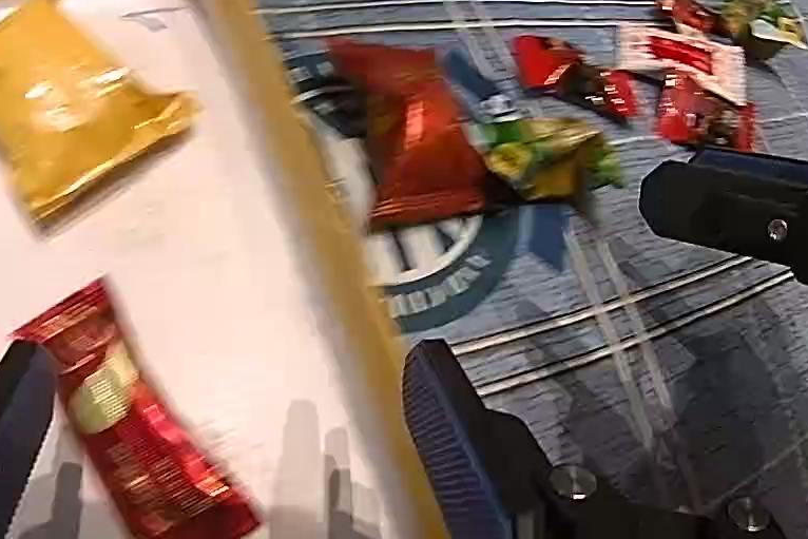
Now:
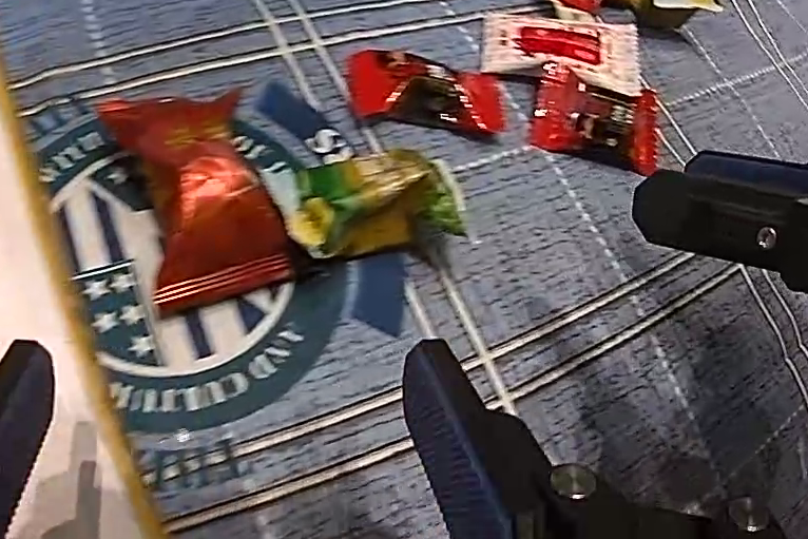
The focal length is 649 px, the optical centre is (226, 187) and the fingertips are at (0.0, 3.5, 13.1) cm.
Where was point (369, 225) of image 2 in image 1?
[549, 172]
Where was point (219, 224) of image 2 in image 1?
[437, 151]
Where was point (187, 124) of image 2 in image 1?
[406, 64]
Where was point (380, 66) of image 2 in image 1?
[542, 49]
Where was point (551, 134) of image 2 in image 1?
[673, 128]
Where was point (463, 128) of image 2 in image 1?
[607, 111]
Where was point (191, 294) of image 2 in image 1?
[400, 212]
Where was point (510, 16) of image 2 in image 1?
[639, 26]
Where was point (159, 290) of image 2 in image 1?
[377, 204]
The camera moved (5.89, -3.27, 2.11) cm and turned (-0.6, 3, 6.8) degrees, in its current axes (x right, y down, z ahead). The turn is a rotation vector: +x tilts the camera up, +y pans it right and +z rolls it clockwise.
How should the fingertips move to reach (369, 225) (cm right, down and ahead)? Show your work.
In image 1: (549, 172)
Lens distortion: too large to triangulate
Depth by eye ≈ 19.8 cm
Right of the camera = (x − centre x) × depth ÷ focal length = (369 − 226) × 19.8 ÷ 649 = 4.4 cm
Down from the camera = (y − centre y) × depth ÷ focal length = (225 − 187) × 19.8 ÷ 649 = 1.2 cm
From the fingertips = (right, down, depth) − fingertips = (4.4, 1.2, 19.8) − (0.0, 3.5, 13.1) = (4.4, -2.3, 6.7) cm
If I closed now, would that point be between the fingertips? no
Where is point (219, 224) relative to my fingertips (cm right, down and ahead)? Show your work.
In image 1: (437, 151)
Lens distortion: small
Without the rotation = (437, 151) rotated by (0.6, -3, -6.8) degrees = (394, 122)
Parallax in x = 394 − 219 = 175 px
Pixels from centre = 394 − 226 = 168 px
Depth = (focal length × move right − pixels from centre × move ahead) ÷ parallax = (649 × 5.89 − 168 × 2.11) ÷ 175 = (3822.61 − 354.48) ÷ 175 = 3468.13 ÷ 175 = 19.8 cm
Right of the camera = (x − centre x) × depth ÷ focal length = (219 − 226) × 19.8 ÷ 649 = -0.2 cm
Down from the camera = (y − centre y) × depth ÷ focal length = (224 − 187) × 19.8 ÷ 649 = 1.1 cm
From the fingertips = (right, down, depth) − fingertips = (-0.2, 1.1, 19.8) − (0.0, 3.5, 13.1) = (-0.2, -2.4, 6.7) cm
If I closed now, would that point be between the fingertips? no
